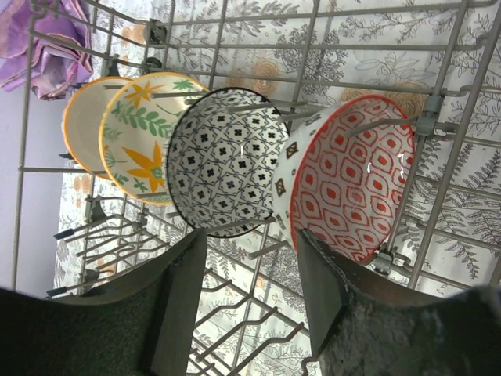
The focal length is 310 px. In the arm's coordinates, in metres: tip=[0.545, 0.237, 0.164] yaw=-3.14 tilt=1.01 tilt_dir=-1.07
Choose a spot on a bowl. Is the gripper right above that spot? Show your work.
Bowl: at (362, 183)
Spot straight below the gripper: (282, 223)
Offset right in the image ~ 0.017 m
Offset up in the image ~ 0.022 m
Image right, in the arm's axes = (cos(yaw), sin(yaw)) = (cos(-3.14), sin(-3.14)) = (-1.000, -0.002)
Image up, in the arm's axes = (-sin(yaw), cos(yaw)) = (0.002, -1.000)
Move = offset right * image right + offset up * image up = 0.017 * (-1.000, -0.002) + 0.022 * (0.002, -1.000) = (-0.017, -0.022) m
Goal = tip + move = (0.545, 0.237) + (-0.017, -0.022) = (0.528, 0.215) m
Length of the move = sqrt((-0.017)**2 + (-0.022)**2) = 0.028 m
Lined up (within 0.02 m)? 0.028 >= 0.02, so no
